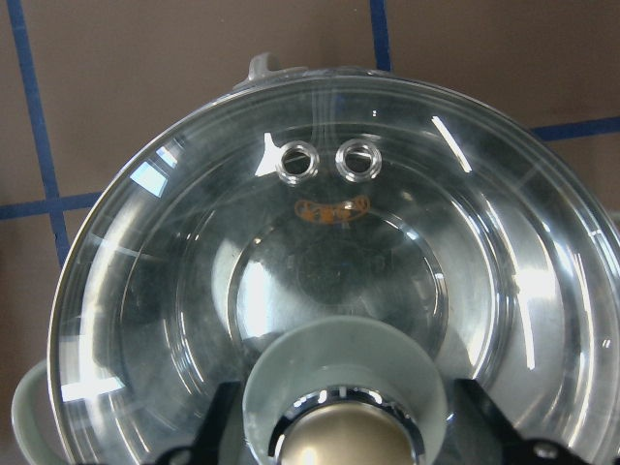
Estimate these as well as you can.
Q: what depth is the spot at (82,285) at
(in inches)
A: 6.8 in.
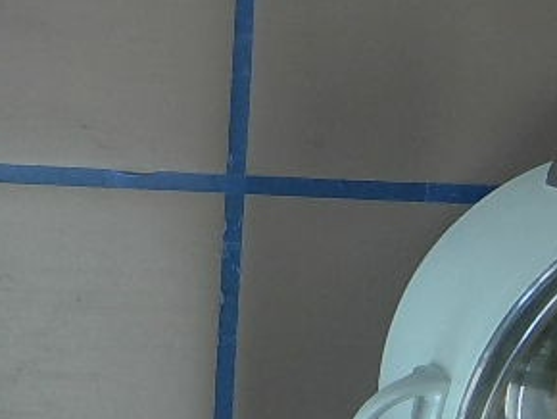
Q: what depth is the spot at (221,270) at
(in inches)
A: 18.3 in.
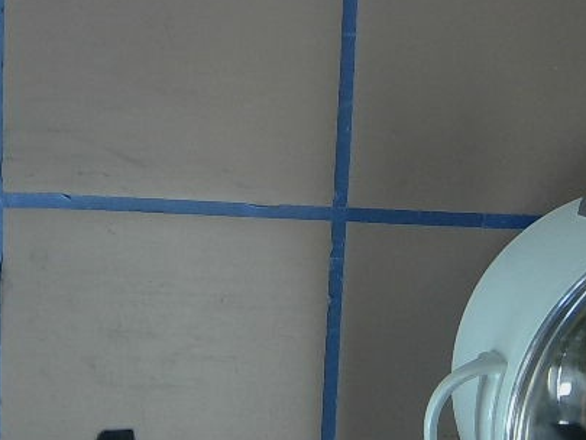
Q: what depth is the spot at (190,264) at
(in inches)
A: 18.3 in.
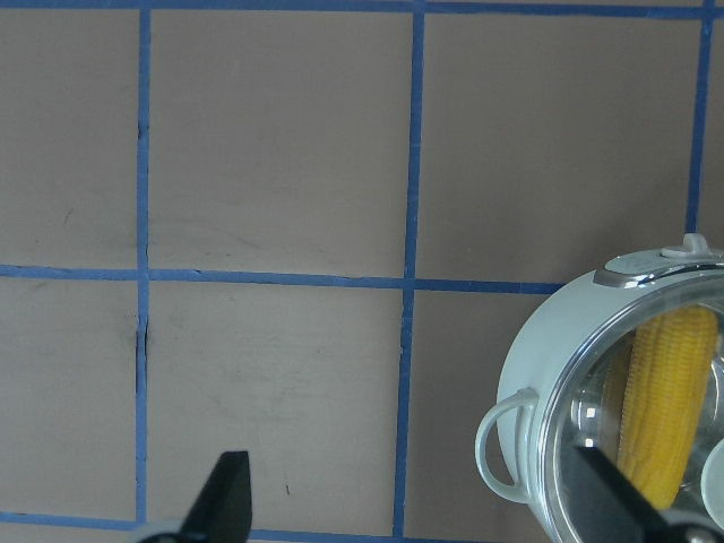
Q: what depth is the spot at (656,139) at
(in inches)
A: 17.6 in.
